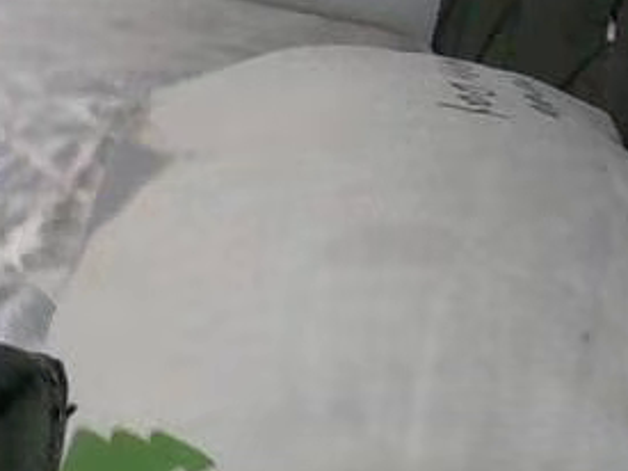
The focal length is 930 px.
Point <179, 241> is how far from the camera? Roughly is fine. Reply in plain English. Depth: 34 centimeters.
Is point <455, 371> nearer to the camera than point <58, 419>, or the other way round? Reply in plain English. Point <58, 419> sits closer.
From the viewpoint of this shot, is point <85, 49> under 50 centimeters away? No.
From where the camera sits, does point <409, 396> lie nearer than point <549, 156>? Yes.
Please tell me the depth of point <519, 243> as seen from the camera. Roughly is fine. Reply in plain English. Estimated at 30 centimeters.
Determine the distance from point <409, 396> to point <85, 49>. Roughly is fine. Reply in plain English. I'd say 82 centimeters.
